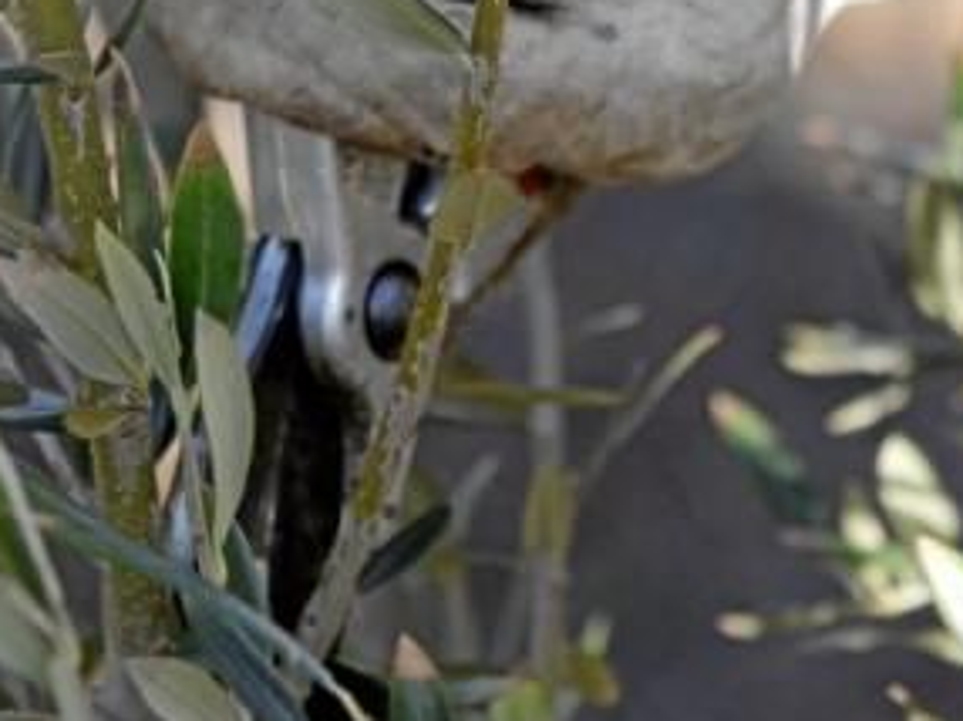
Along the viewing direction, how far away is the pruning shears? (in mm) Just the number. 675
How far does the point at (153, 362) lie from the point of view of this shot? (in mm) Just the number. 586
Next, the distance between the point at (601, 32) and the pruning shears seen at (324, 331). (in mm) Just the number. 69
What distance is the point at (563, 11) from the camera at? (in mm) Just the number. 645
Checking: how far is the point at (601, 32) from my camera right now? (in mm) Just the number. 643
